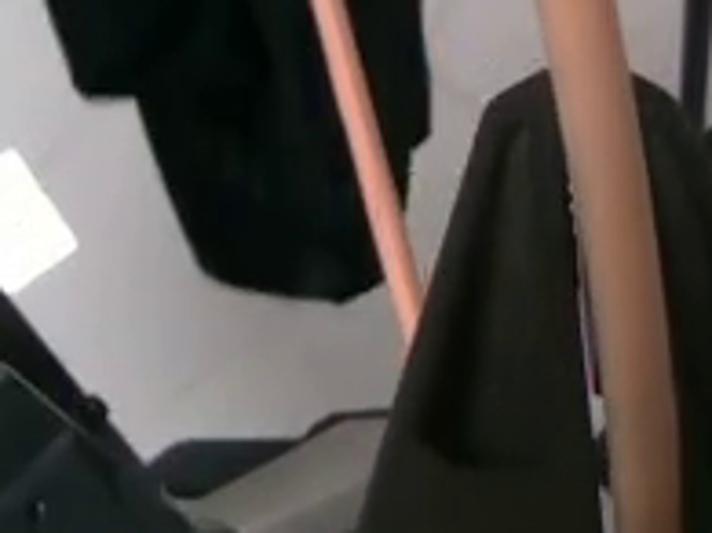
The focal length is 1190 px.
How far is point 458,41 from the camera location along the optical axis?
1266 millimetres

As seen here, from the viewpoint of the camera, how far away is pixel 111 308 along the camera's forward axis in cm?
123.2

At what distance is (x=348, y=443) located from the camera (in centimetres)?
89.6

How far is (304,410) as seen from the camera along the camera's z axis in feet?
3.793
